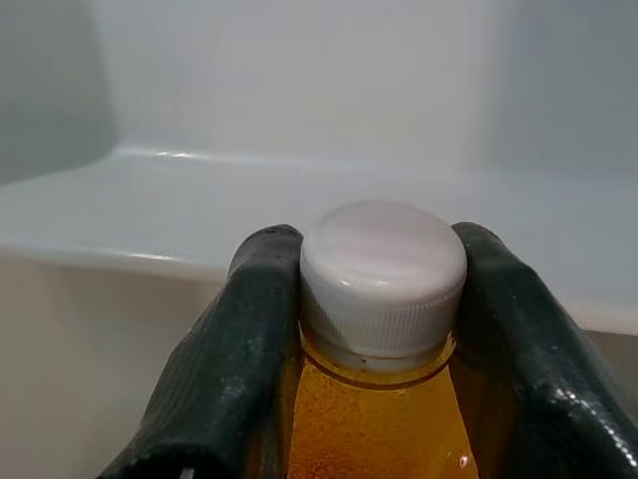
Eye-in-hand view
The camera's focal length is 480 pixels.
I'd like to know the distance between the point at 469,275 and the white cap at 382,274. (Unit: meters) Roughly 0.016 meters in a straight line.
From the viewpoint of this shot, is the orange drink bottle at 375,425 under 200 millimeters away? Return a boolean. True
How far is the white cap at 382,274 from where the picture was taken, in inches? Close to 2.8 inches.
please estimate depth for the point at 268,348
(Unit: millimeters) Around 61 millimeters.
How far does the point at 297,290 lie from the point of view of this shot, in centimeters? The depth is 7.7 centimeters.
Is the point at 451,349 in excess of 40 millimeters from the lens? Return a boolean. True
